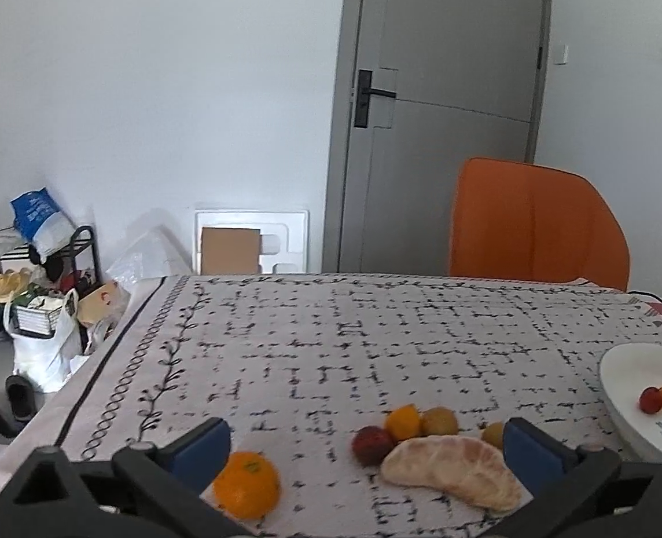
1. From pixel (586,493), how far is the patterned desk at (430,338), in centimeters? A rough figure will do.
roughly 35 cm
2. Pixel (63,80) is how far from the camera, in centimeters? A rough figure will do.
About 144 cm from the camera.
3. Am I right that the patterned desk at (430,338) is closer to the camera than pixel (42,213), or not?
Yes
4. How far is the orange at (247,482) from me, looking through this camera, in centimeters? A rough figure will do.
The orange at (247,482) sits about 20 cm away.
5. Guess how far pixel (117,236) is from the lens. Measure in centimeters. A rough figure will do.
Close to 171 cm.
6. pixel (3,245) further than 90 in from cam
No
